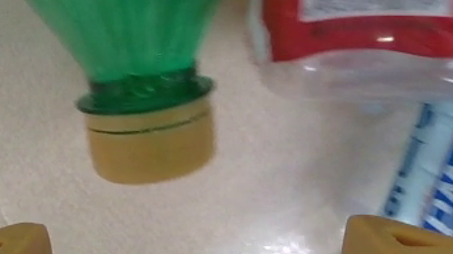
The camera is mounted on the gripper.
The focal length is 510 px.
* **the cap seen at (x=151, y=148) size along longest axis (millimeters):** 27
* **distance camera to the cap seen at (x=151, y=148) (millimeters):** 108
